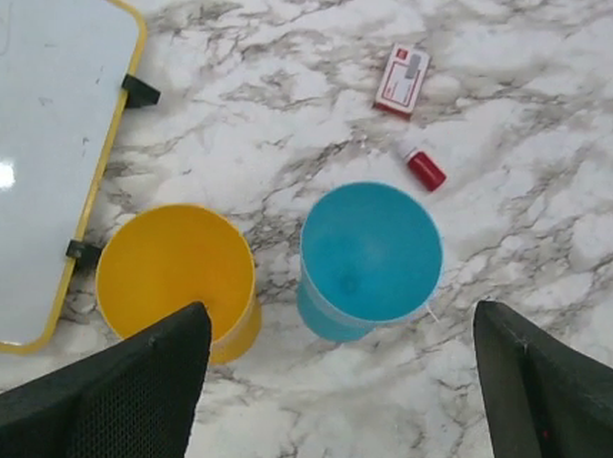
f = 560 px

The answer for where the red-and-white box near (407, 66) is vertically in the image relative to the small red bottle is up.
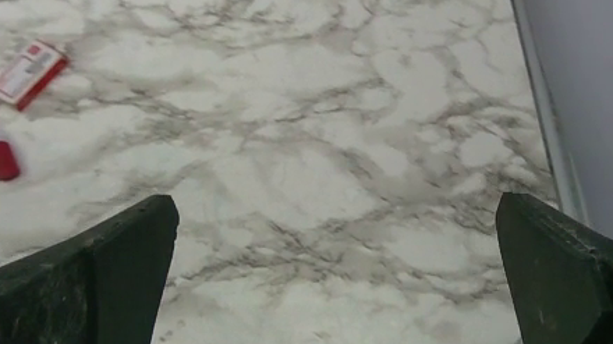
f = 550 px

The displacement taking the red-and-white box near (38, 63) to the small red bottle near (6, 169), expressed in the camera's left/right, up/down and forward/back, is 2 mm to the left, 103 mm down and 47 mm back.
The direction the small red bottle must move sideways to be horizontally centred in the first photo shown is left.
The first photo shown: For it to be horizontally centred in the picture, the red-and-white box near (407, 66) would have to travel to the left.
